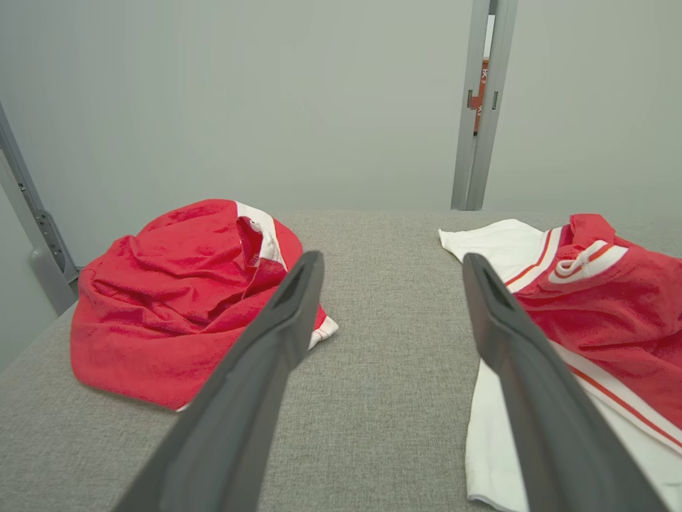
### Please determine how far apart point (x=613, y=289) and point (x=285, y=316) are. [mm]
204

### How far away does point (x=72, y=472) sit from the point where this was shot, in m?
0.212

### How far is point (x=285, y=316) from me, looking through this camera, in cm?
8.4

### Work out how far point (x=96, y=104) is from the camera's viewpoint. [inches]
29.3

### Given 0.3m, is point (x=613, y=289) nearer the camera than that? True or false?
True

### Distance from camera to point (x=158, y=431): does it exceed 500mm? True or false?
False

